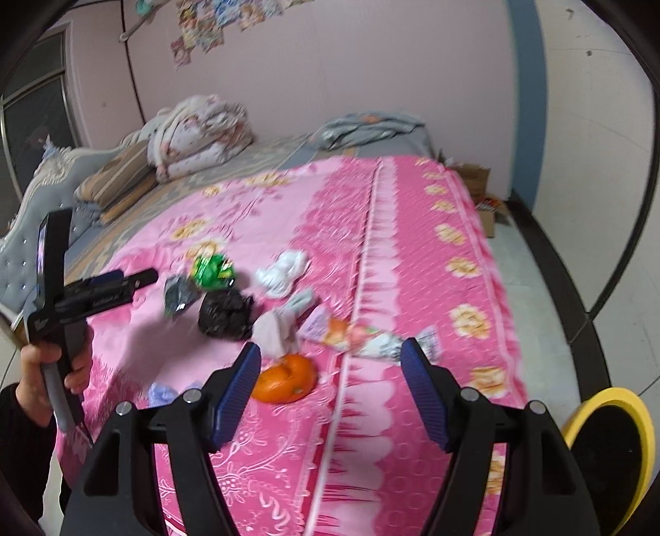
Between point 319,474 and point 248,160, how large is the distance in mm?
1406

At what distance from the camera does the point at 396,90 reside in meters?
1.166

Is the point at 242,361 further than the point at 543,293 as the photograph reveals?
No

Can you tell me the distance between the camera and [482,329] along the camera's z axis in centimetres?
24.6

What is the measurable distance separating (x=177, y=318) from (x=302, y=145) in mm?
1188

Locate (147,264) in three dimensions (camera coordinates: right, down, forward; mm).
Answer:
(-410, -37, 458)

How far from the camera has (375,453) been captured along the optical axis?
0.537 ft

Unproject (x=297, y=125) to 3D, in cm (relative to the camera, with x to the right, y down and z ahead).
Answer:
(-22.7, -106.4, 148.4)

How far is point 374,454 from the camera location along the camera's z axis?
16.3 cm

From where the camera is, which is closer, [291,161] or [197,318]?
[197,318]

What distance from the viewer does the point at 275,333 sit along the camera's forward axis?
0.761 ft

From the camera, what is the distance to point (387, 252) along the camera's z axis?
1.164 feet

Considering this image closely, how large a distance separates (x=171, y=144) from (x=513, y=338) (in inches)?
67.28

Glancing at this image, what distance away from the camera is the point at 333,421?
191 mm

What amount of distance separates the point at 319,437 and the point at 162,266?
0.460 metres

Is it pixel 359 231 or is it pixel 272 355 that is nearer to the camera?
pixel 272 355

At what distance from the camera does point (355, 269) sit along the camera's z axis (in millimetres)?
337
